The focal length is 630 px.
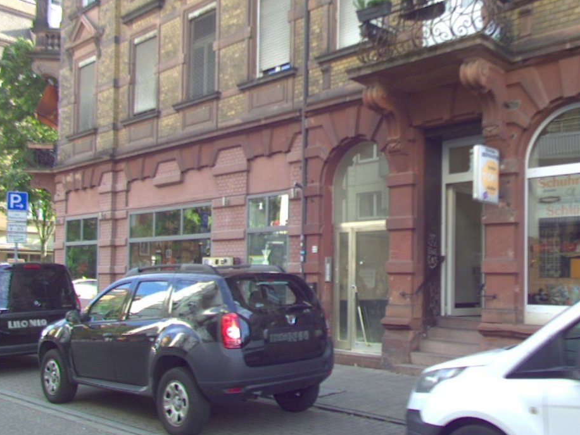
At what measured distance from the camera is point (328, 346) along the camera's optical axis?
663cm

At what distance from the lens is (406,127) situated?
10.0 metres

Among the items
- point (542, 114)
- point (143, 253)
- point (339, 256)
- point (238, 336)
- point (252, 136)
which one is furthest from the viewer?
point (143, 253)

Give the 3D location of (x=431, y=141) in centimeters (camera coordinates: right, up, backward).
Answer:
(231, 120, -1023)

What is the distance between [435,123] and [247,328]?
528 cm

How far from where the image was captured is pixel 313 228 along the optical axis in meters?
11.4

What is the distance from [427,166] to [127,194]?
902 centimetres

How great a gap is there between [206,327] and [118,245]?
11263 mm

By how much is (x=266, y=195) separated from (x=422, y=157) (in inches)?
147

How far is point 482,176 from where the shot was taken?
9.93m

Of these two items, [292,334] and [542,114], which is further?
[542,114]

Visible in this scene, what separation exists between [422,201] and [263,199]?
3.80 m

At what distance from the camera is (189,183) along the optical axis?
48.1ft

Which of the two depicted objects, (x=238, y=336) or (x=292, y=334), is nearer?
(x=238, y=336)

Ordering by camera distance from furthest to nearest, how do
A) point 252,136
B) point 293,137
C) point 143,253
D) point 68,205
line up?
1. point 68,205
2. point 143,253
3. point 252,136
4. point 293,137

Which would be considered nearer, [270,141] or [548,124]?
[548,124]

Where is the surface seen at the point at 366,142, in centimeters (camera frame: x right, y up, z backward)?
(133, 125, -1100)

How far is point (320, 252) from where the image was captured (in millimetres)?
11348

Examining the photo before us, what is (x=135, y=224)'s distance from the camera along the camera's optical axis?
16.6m

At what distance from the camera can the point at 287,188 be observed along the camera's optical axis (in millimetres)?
12272

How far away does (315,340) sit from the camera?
6.33 metres

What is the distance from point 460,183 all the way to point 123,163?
9.59m

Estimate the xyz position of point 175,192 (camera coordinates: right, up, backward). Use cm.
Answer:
(-266, 55, -1506)
